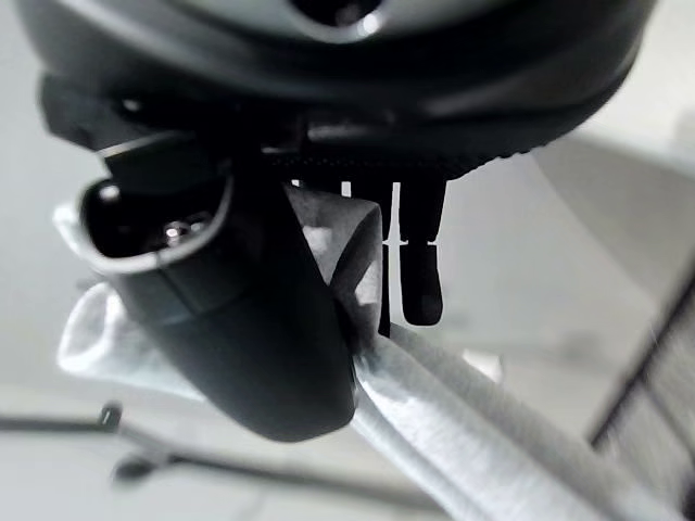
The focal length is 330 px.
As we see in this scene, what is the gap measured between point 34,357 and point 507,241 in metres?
0.99

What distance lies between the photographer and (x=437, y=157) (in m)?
0.07

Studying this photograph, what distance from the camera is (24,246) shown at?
614 mm

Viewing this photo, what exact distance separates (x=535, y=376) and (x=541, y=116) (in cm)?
77.5

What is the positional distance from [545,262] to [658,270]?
0.689ft

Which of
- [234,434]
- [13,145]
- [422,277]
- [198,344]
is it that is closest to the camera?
[198,344]

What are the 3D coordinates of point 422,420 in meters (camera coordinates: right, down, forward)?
(0.023, 0.044, 0.098)

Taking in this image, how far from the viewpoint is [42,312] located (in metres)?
0.66

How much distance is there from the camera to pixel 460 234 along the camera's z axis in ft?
1.91

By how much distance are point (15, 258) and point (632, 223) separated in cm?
113.3

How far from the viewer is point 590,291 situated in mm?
619

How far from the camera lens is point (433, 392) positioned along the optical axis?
0.337 ft

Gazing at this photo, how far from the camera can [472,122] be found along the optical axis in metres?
0.06

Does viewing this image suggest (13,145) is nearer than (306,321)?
No

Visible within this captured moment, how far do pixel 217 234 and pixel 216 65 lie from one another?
0.03 metres

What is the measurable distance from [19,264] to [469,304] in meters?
0.88

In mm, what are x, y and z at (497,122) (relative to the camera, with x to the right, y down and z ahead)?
(28, -28, 62)

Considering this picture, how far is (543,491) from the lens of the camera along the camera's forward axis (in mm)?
93

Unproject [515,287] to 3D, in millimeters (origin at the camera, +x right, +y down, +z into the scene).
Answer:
(319, 28, 619)

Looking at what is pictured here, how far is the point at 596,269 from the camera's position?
601 mm

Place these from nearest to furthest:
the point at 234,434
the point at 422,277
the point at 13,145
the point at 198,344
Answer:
the point at 198,344 → the point at 422,277 → the point at 13,145 → the point at 234,434

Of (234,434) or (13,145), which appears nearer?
(13,145)

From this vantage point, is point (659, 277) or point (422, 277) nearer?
point (422, 277)
